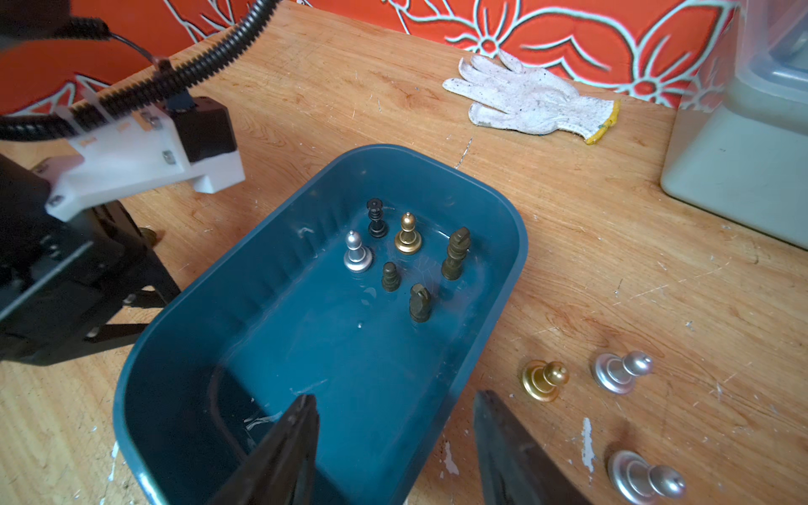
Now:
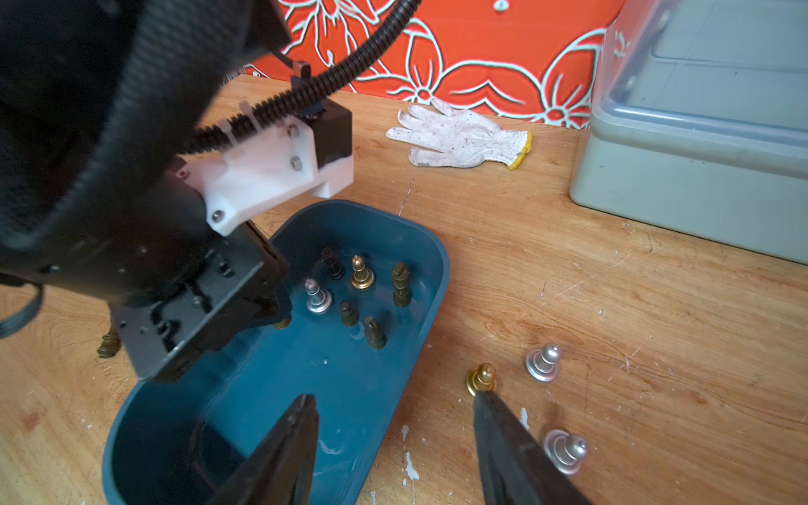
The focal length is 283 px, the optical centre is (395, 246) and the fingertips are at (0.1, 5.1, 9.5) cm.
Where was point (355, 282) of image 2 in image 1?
[400, 243]
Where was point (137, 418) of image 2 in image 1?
[150, 358]
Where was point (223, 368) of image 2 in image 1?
[248, 313]
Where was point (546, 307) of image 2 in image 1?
[620, 307]
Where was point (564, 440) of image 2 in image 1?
[647, 469]
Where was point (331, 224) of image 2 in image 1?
[383, 173]
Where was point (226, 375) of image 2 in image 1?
[250, 322]
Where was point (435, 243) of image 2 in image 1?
[510, 213]
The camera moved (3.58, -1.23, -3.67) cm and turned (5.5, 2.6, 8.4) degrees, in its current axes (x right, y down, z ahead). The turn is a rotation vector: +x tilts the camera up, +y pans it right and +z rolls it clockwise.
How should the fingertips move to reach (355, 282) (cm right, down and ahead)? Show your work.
In image 1: (400, 243)
Lens distortion: small
With the camera's turn undone = (400, 243) rotated by (-5.5, -2.6, -8.4) degrees = (389, 270)
Parallax in x = 389 - 355 = 34 px
Pixels from centre = 389 - 395 = -6 px
Depth = (focal length × move right - pixels from centre × move ahead) / parallax = (283 × 3.58 - (-6) × (-3.67)) / 34 = (1013.14 - 22.02) / 34 = 991.12 / 34 = 29.2 cm
Right of the camera ≈ -4.1 cm
Down from the camera ≈ 3.4 cm
From the fingertips = (right, down, depth) - fingertips = (-4.1, 3.4, 29.2) - (0.1, 5.1, 9.5) = (-4.2, -1.7, 19.7) cm
Between the fingers? no
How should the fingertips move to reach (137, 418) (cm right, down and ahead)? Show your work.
In image 1: (150, 358)
Lens distortion: small, but non-square pixels can throw off triangulation
Depth by eye ≈ 19.0 cm
Right of the camera ≈ -17.3 cm
Down from the camera ≈ 10.8 cm
From the fingertips = (right, down, depth) - fingertips = (-17.3, 10.8, 19.0) - (0.1, 5.1, 9.5) = (-17.4, 5.7, 9.5) cm
Between the fingers? no
